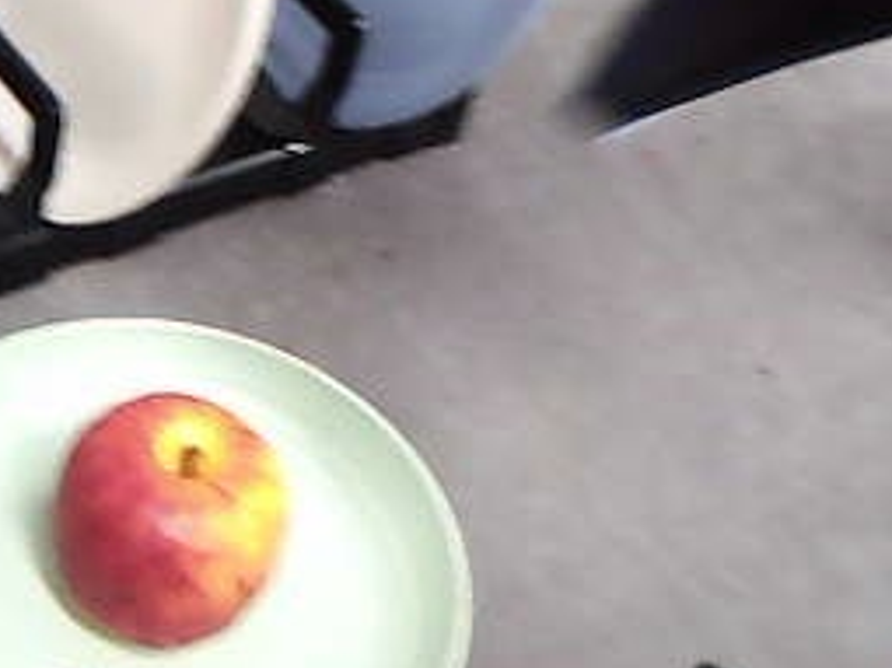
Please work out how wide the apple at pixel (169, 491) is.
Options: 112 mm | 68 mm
68 mm
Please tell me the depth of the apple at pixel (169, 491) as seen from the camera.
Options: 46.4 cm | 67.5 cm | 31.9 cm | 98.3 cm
46.4 cm
